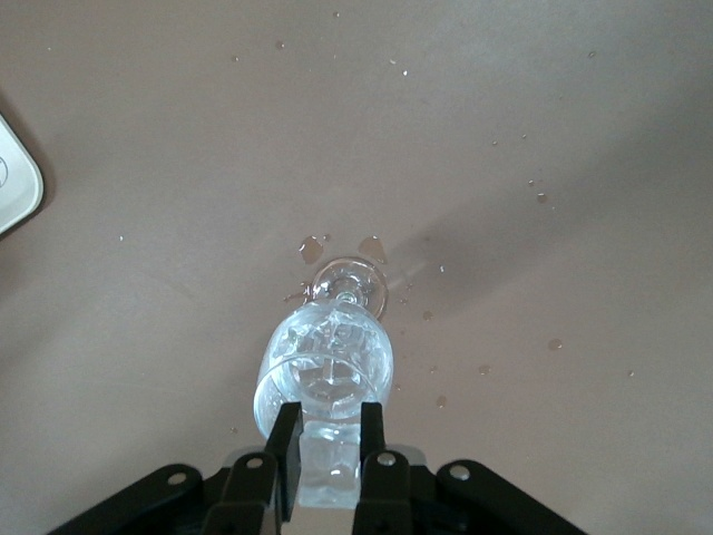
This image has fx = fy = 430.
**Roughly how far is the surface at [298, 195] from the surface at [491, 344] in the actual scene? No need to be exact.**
~22 cm

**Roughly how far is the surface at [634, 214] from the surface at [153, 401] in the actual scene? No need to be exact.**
~49 cm

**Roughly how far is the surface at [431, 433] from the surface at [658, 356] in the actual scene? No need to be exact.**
~22 cm

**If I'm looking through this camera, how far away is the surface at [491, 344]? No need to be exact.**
~40 cm

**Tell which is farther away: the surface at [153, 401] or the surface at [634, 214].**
the surface at [153, 401]

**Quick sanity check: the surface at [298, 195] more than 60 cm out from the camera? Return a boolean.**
false

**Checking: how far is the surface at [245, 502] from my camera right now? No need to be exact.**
~9 cm

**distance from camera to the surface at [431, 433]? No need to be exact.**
~43 cm

